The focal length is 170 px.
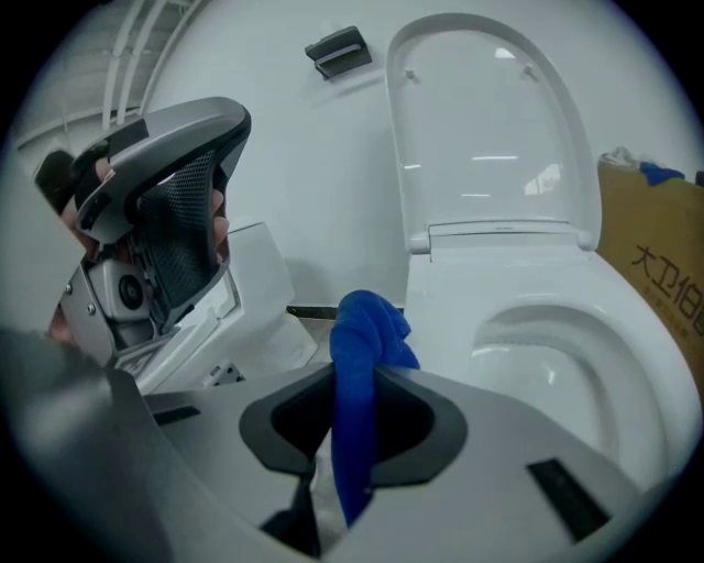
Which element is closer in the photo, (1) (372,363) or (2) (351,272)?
(1) (372,363)

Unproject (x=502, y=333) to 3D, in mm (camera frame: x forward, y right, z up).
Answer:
(217, 245, -85)

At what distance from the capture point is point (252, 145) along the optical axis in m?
0.536

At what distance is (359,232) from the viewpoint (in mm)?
605

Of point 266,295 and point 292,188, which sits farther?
point 292,188

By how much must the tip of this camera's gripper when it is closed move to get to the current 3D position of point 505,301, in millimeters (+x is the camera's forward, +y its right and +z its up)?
(55, 190, 30)

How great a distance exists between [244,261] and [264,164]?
1.535 ft

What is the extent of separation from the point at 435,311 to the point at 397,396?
127 mm

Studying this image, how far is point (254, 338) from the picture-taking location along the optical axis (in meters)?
0.492

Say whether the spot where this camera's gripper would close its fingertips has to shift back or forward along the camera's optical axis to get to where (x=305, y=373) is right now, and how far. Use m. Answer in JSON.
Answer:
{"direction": "back", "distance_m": 0.022}

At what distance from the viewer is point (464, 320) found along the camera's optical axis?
0.522 ft

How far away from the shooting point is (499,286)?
17.9cm

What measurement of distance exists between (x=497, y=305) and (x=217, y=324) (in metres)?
0.635

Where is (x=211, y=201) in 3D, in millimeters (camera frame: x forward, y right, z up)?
(76, -87, 49)

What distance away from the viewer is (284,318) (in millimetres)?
649

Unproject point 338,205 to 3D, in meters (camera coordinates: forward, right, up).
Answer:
(0.574, -0.063, 0.285)

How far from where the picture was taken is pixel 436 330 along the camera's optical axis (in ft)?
0.514

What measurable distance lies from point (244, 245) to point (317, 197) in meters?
0.320

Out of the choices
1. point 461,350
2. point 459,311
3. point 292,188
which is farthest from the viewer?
point 292,188

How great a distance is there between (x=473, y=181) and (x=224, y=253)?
0.377 meters

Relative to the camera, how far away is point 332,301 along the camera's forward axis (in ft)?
2.796

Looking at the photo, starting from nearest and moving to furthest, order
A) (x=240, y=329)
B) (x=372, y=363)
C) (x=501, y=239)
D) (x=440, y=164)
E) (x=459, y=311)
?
1. (x=372, y=363)
2. (x=459, y=311)
3. (x=501, y=239)
4. (x=440, y=164)
5. (x=240, y=329)

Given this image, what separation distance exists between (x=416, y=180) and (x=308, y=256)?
58.5 cm

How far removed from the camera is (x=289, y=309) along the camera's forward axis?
1026mm

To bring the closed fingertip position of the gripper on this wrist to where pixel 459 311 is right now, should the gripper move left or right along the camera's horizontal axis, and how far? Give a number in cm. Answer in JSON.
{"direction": "right", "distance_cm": 12.5}

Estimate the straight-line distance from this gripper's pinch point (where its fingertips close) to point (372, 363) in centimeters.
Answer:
2.0

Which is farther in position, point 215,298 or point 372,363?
point 215,298
